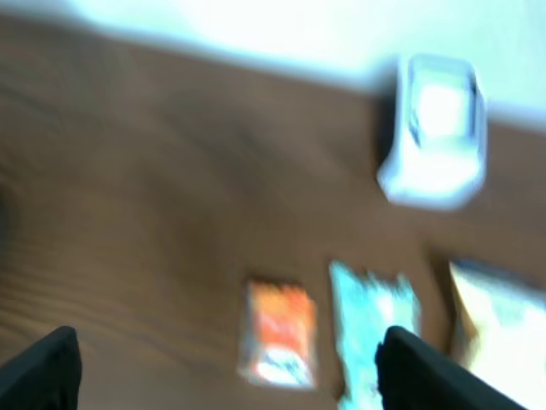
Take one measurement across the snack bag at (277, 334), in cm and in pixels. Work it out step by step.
Physical span ≈ 6.1 cm
Endpoints: (243, 332), (314, 337)
Apparent span = sqrt((314 - 243)^2 + (337 - 332)^2) = 71 px
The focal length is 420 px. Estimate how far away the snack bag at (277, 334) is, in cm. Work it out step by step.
Distance from the camera = focal length * physical span / apparent span = 420 * 6.1 / 71 = 36.1 cm
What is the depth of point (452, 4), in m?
0.395
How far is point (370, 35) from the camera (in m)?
0.438
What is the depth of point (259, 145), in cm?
46.2
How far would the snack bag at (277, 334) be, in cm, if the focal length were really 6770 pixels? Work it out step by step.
Distance from the camera = focal length * physical span / apparent span = 6770 * 6.1 / 71 = 581.6 cm
